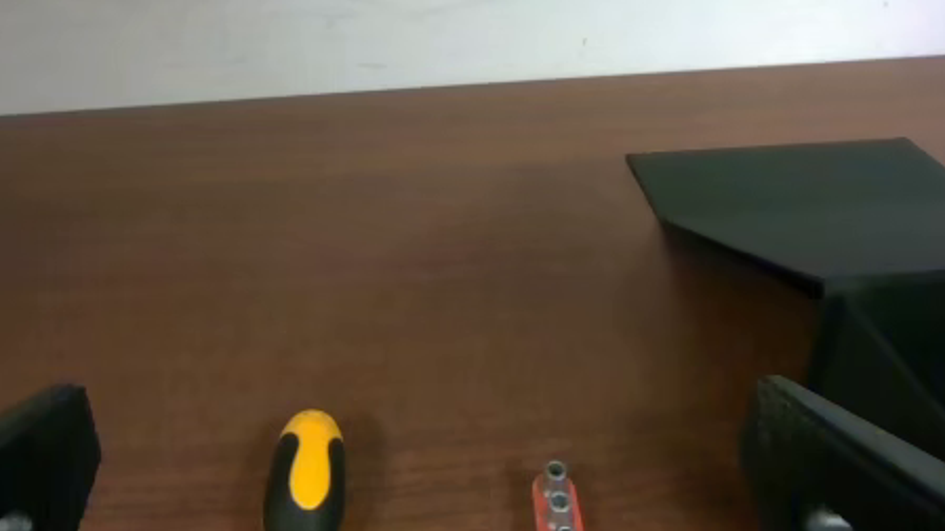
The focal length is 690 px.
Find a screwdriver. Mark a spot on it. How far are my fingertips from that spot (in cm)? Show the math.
Where the fingertips would meet: at (415, 417), depth ≈ 9.5 cm
Screwdriver: at (306, 485), depth ≈ 24.5 cm
Ahead = object depth - fingertip depth = 24.5 - 9.5 = 15.0 cm
Right of the fingertips ≈ -4.1 cm
Down from the fingertips ≈ 7.8 cm
Straight-line distance = √(ahead² + right² + down²) = √(15.0² + (-4.1)² + 7.8²) = 17.4 cm
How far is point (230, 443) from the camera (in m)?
0.297
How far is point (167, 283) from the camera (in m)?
0.396
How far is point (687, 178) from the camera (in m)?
0.465
